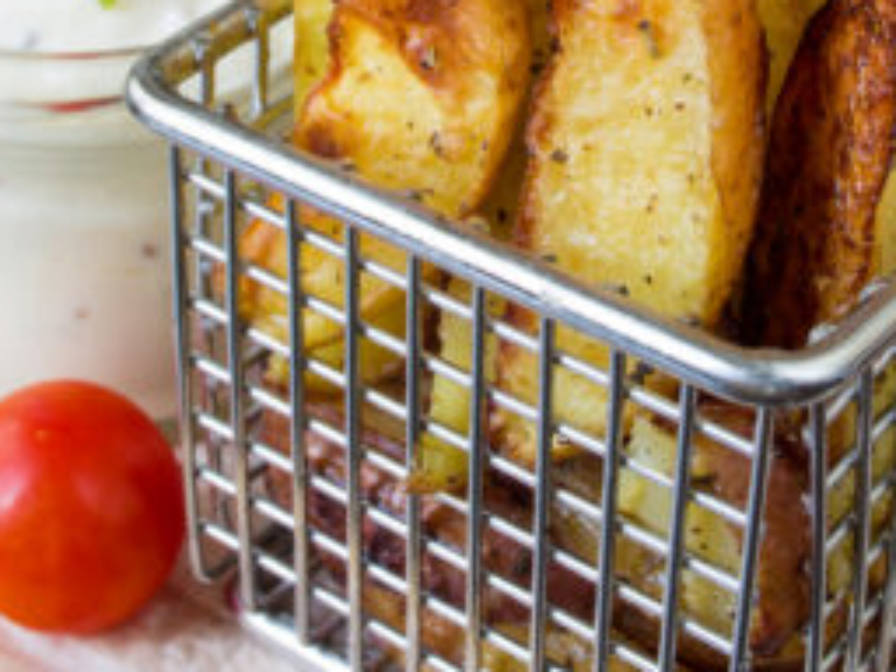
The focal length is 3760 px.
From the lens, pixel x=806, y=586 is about 0.41 m away.
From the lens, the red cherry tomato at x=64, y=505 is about 0.45 m away.
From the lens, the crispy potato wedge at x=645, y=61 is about 0.40 m away.
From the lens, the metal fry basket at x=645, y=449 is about 0.41 m away.
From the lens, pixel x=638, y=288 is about 0.40 m away.
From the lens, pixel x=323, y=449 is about 0.44 m away.
